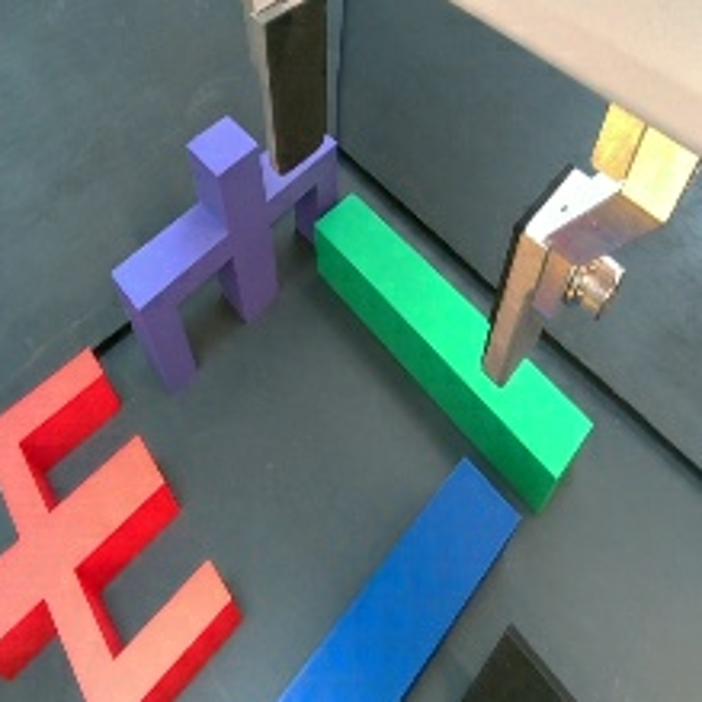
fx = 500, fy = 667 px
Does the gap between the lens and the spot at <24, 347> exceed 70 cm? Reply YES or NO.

NO

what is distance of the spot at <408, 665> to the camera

about 0.225 m

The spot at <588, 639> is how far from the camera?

about 0.263 m

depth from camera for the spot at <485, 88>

about 0.365 m

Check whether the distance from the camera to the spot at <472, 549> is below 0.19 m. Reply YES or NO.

NO

